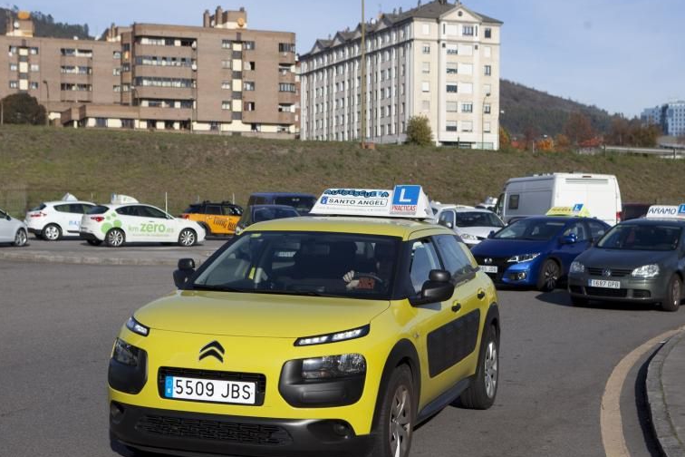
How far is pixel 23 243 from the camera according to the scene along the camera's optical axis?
110 feet

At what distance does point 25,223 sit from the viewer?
38.9 meters

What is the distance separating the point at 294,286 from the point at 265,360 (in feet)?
4.13

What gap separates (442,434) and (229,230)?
1431 inches

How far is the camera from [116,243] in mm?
34066

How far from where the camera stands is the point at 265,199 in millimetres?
39291

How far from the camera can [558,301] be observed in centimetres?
1785

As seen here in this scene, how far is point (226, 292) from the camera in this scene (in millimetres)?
6866

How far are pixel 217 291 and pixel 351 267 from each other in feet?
3.08

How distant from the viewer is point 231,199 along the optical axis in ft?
195

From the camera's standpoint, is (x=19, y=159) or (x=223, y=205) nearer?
(x=223, y=205)

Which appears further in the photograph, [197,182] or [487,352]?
[197,182]

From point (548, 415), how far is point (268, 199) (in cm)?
3138

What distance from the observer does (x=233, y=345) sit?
18.8 feet

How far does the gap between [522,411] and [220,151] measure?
63.5m

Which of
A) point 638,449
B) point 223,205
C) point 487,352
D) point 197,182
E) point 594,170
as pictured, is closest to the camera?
point 638,449

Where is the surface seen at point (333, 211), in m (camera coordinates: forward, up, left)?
(9.50, 0.16, 0.08)

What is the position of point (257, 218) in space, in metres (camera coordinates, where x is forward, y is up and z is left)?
(28.78, 0.30, 2.44)

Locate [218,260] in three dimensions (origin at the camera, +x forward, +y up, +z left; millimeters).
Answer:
(7312, -236, 904)

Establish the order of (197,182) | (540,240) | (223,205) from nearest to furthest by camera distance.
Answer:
(540,240)
(223,205)
(197,182)

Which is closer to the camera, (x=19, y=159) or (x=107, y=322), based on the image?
(x=107, y=322)

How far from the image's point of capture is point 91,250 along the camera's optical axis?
97.2 ft

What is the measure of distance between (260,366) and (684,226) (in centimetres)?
1361
